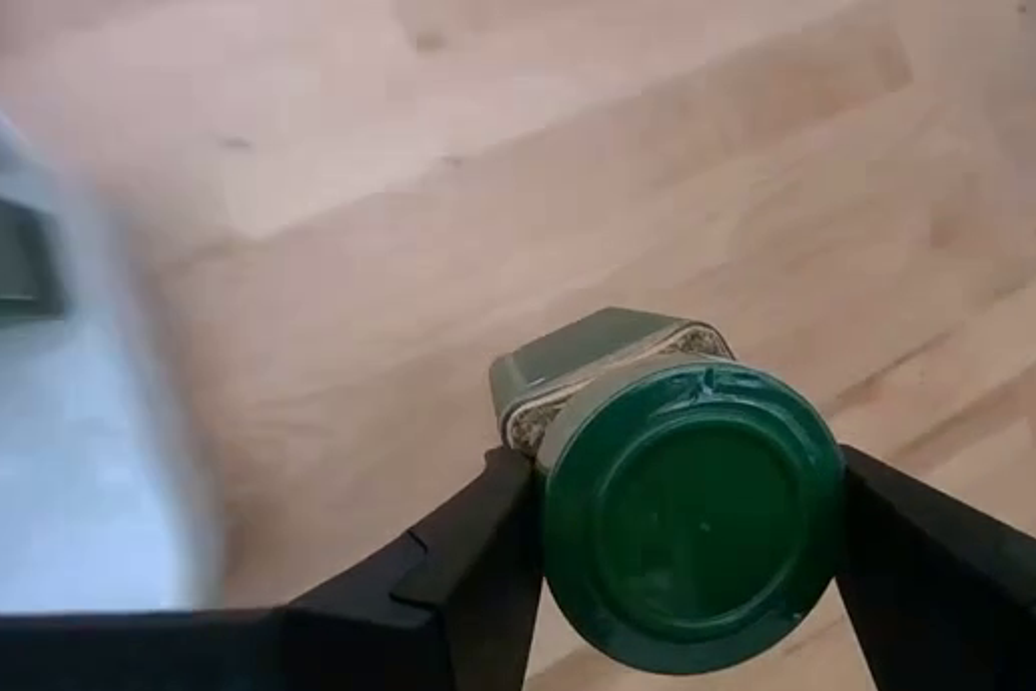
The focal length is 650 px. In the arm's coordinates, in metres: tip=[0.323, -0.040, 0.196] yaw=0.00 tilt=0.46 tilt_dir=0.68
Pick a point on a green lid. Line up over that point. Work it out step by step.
Green lid: at (692, 519)
Spot straight below the gripper: (674, 480)
Gap right in the image ≈ -0.006 m, ignoring height (the point only appears right of the landing spot because of the viewpoint)
Gap up in the image ≈ 0.000 m
Image right, in the arm's axes = (cos(yaw), sin(yaw)) = (cos(0.00), sin(0.00)) = (1.000, 0.000)
Image up, in the arm's axes = (-sin(yaw), cos(yaw)) = (0.000, 1.000)
Move = gap right × image right + gap up × image up = -0.006 × (1.000, 0.000) + 0.000 × (0.000, 1.000) = (-0.006, 0.000) m
Goal = tip + move = (0.323, -0.040) + (-0.006, 0.000) = (0.317, -0.040) m
Length of the move = √((-0.006)² + 0.000²) = 0.006 m
Lined up before the move (within 0.02 m)? 0.006 < 0.02, so yes
